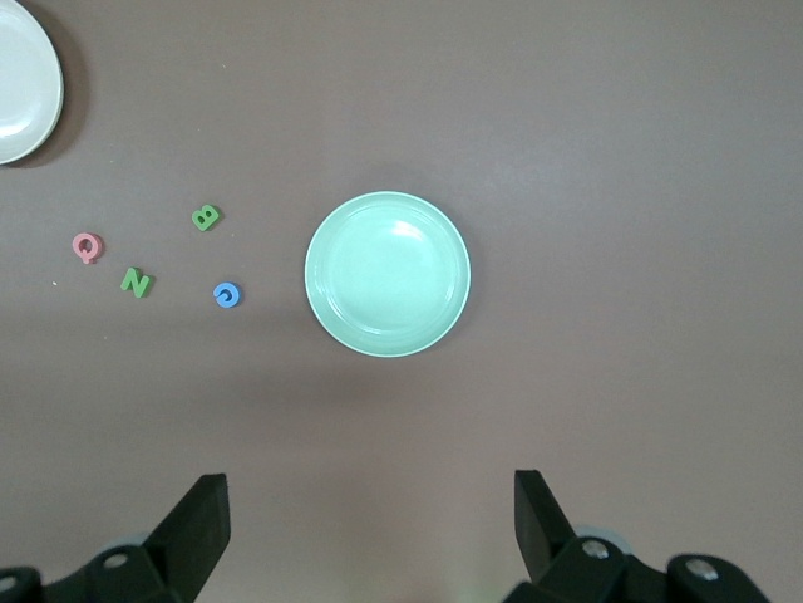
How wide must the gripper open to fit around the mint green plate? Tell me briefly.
Just about 19.7 cm.
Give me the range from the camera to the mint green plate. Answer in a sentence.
Its depth is about 60.2 cm.
